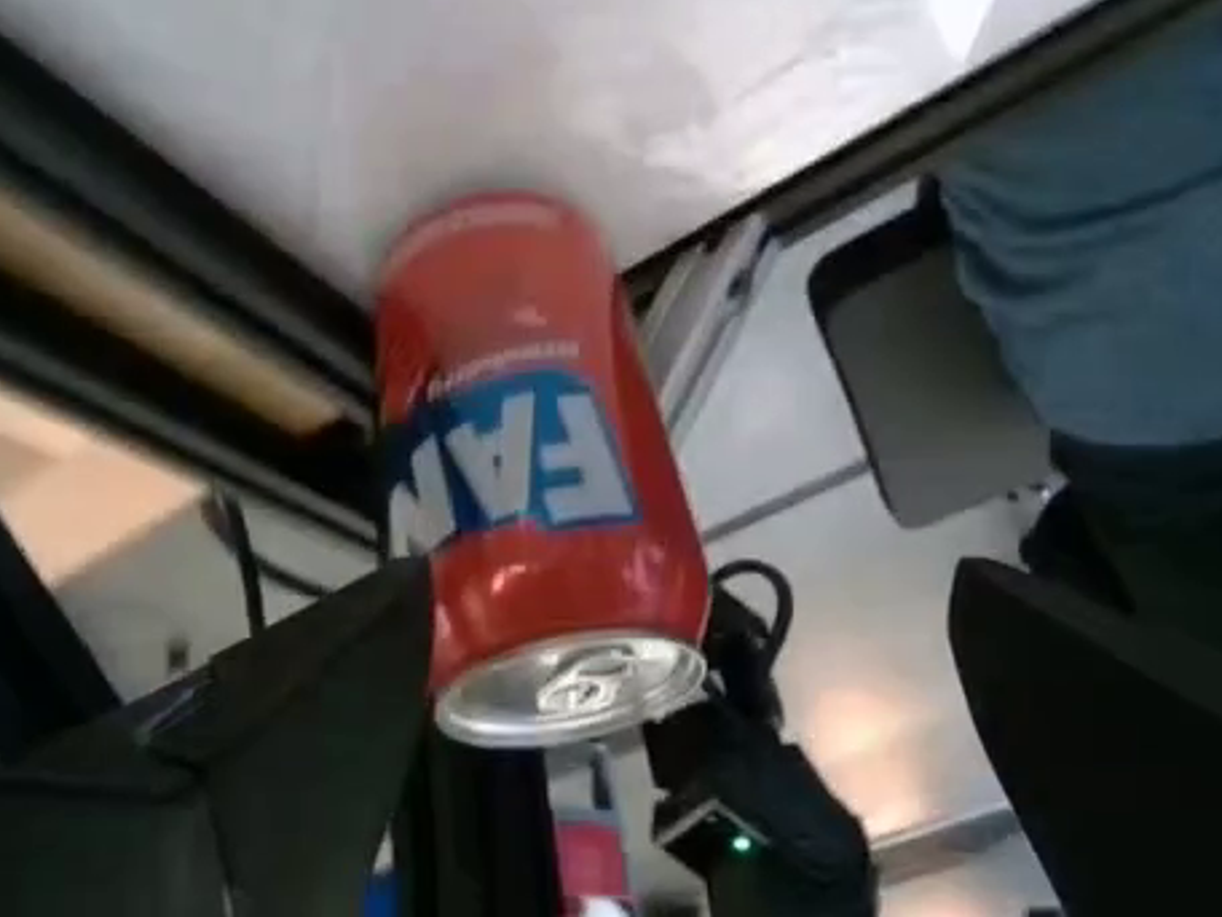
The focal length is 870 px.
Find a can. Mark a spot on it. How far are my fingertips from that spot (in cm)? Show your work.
Where the fingertips would meet: at (666, 595), depth: about 11.0 cm
Can: at (529, 459), depth: about 17.6 cm
Ahead = object depth - fingertip depth = 17.6 - 11.0 = 6.6 cm
Right of the fingertips: about -2.2 cm
Down from the fingertips: about -1.6 cm
Total distance = sqrt(ahead^2 + right^2 + down^2) = sqrt(6.6^2 + (-2.2)^2 + (-1.6)^2) = 7.1 cm
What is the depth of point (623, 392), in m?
0.194
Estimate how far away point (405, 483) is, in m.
0.187
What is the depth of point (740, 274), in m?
0.244
